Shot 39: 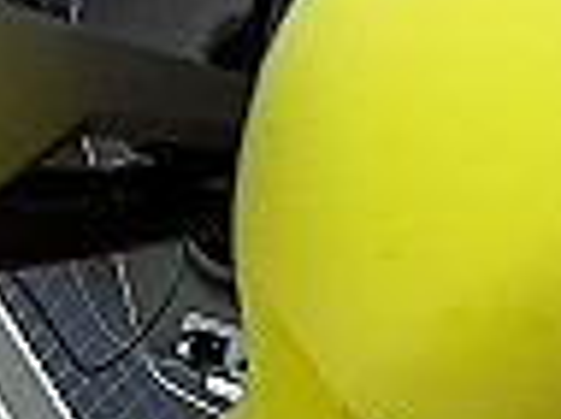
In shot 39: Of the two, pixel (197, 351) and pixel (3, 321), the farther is pixel (3, 321).
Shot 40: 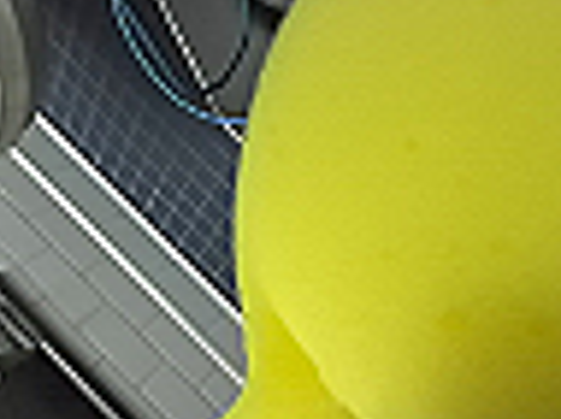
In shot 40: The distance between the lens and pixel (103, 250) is 104 cm.
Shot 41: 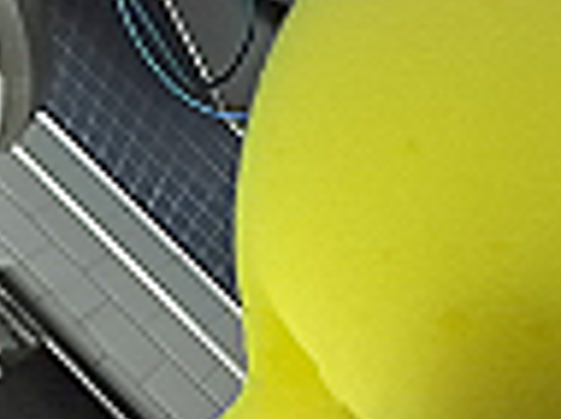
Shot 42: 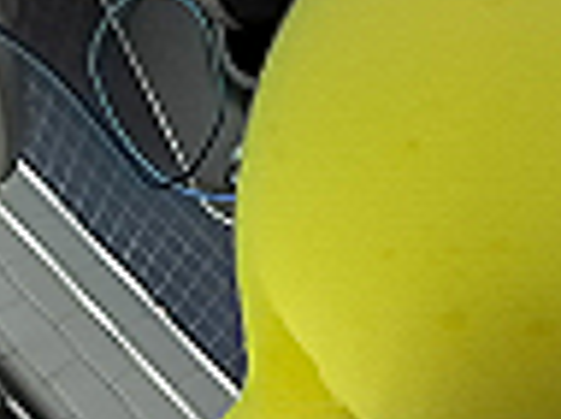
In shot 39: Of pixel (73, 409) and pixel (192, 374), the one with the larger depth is pixel (73, 409).
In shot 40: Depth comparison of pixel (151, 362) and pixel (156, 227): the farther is pixel (156, 227).
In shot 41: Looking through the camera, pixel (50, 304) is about 95 cm away.
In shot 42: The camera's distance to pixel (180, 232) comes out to 95 cm.
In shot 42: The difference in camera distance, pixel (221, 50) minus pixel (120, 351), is -58 cm.
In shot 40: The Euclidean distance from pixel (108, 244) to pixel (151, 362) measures 25 cm.
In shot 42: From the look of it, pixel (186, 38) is 46 cm from the camera.
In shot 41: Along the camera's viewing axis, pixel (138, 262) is 104 cm out.
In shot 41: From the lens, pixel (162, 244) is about 108 cm away.
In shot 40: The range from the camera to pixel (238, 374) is 99 cm.
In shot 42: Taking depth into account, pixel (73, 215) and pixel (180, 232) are 29 cm apart.
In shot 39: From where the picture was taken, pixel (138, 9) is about 54 cm away.
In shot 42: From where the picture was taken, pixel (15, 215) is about 109 cm away.
